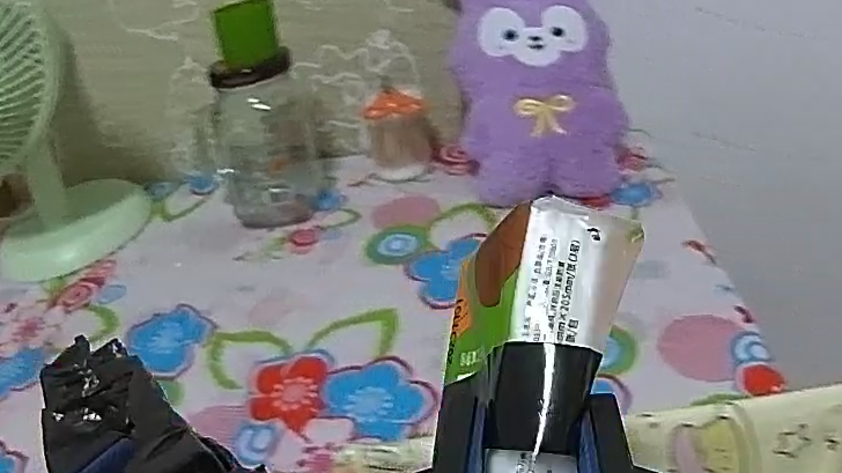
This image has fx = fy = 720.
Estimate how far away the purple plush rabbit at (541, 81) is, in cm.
60.3
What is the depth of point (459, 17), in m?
0.657
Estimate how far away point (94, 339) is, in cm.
45.5
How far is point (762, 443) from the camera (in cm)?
23.9
